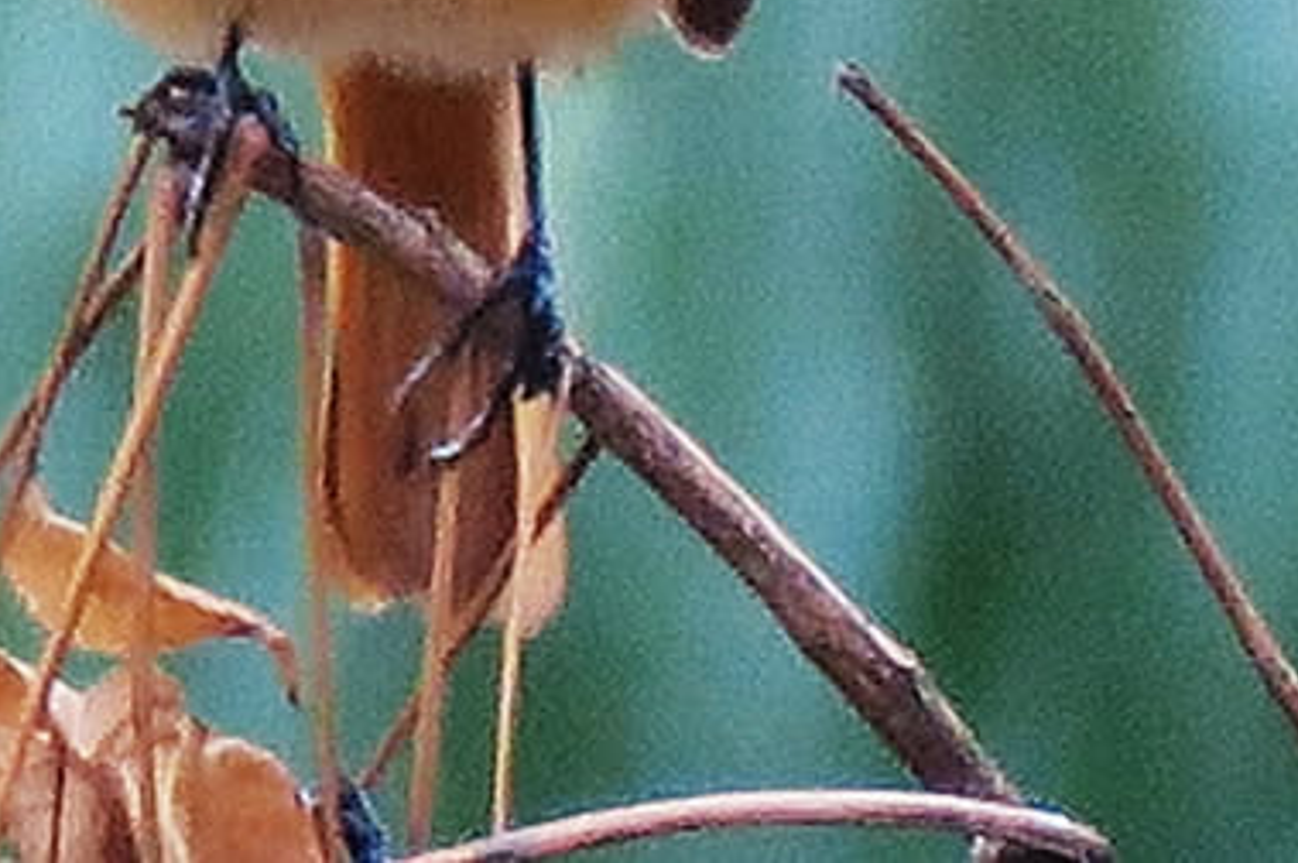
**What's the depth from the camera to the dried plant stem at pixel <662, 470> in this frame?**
Looks like 43.4 cm.

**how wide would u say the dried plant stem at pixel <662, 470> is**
0.5 cm

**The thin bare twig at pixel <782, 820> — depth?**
The depth is 40.9 cm.

